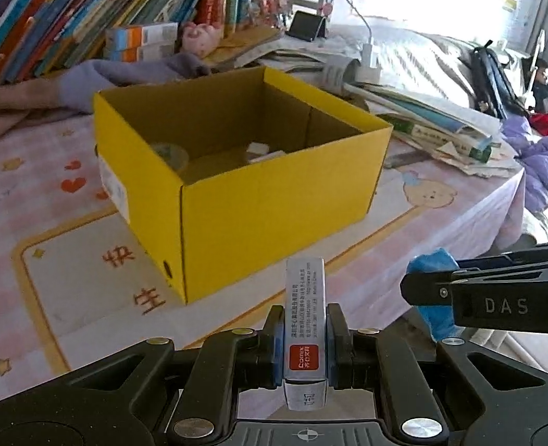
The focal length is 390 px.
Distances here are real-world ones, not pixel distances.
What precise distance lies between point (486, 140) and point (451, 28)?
1689mm

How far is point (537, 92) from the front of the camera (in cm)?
217.8

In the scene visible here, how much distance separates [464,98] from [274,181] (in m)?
1.693

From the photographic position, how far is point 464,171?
1.959ft

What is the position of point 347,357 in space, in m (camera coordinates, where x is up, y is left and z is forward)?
(-0.034, -0.018, 0.094)

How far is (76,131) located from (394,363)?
2.025 ft

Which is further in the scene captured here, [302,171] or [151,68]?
[151,68]

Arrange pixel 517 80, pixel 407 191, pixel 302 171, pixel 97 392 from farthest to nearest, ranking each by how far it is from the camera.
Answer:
pixel 517 80
pixel 407 191
pixel 302 171
pixel 97 392

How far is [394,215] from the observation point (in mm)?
474

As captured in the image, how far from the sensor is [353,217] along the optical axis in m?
0.439

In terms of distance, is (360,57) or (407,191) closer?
(407,191)

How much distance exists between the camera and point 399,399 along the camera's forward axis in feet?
0.216

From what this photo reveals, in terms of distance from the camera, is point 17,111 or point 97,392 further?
point 17,111

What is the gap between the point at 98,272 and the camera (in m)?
0.341

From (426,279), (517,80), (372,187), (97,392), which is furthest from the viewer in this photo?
(517,80)

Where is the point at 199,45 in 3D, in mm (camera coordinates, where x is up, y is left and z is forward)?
(370, 163, 748)

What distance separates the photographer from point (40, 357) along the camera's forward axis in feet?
0.849

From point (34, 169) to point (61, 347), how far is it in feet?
0.994

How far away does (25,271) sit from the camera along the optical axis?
1.067ft

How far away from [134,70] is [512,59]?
100.99 inches

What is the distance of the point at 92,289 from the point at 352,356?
0.973ft

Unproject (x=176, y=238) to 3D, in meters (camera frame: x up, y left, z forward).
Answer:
(-0.012, 0.074, 0.287)

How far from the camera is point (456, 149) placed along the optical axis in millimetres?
619
